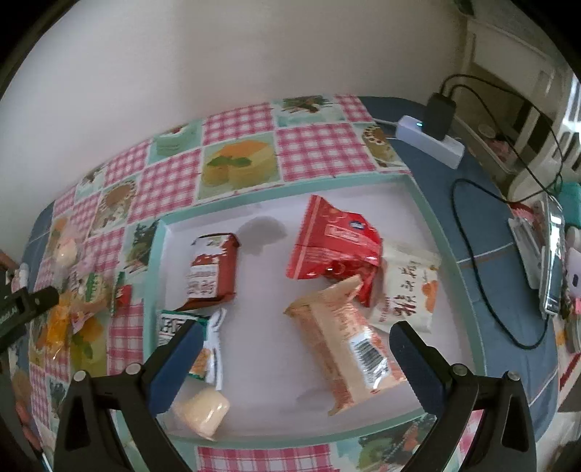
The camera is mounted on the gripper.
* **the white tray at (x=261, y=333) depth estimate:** 18.6cm
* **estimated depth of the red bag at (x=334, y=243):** 16.6cm
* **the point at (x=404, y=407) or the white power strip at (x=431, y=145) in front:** The point at (x=404, y=407)
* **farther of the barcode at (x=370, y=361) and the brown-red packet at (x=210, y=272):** The brown-red packet
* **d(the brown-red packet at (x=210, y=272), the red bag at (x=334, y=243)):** 10.9cm
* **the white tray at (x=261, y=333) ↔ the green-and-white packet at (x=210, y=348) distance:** 4.8cm
